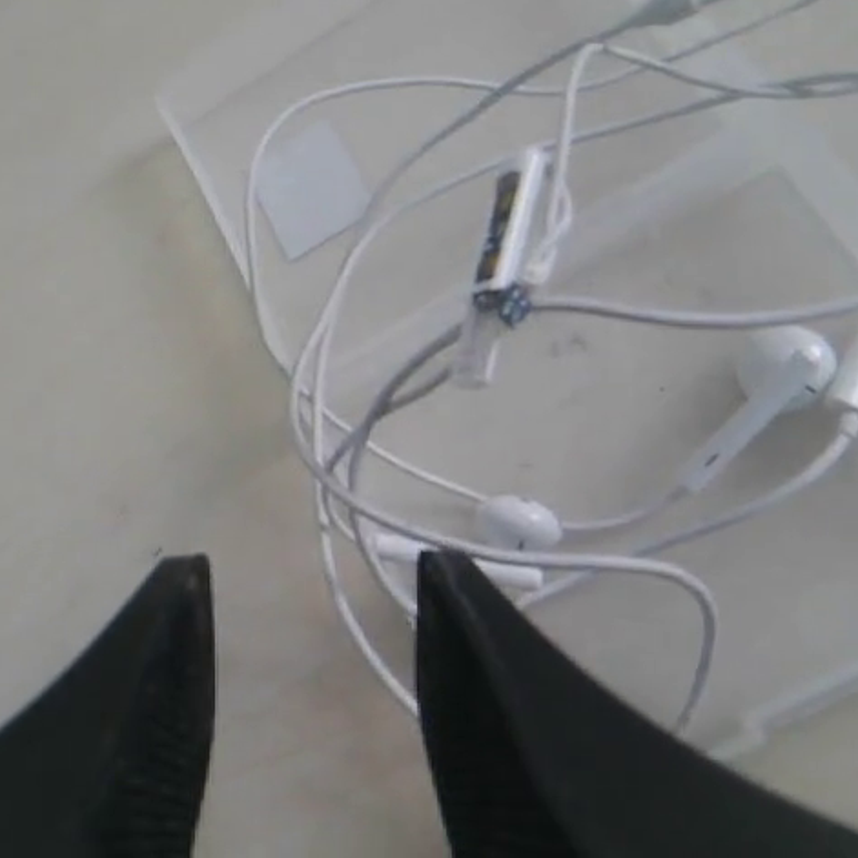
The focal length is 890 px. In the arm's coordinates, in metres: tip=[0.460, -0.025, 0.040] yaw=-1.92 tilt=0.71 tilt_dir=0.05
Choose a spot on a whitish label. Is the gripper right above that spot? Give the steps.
Whitish label: pixel (314, 175)
Spot straight below the gripper: (418, 628)
Offset right in the image: about -0.024 m
Offset up in the image: about 0.112 m
Image right, in the arm's axes = (cos(yaw), sin(yaw)) = (cos(-1.92), sin(-1.92)) = (-0.342, -0.940)
Image up, in the arm's axes = (-sin(yaw), cos(yaw)) = (0.940, -0.342)
Move = offset right * image right + offset up * image up = -0.024 * (-0.342, -0.940) + 0.112 * (0.940, -0.342) = (0.113, -0.016) m
Goal = tip + move = (0.460, -0.025) + (0.113, -0.016) = (0.573, -0.041) m
Length of the move = sqrt(0.113^2 + (-0.016)^2) = 0.114 m
Lined up (within 0.02 m)? 0.114 >= 0.02, so no
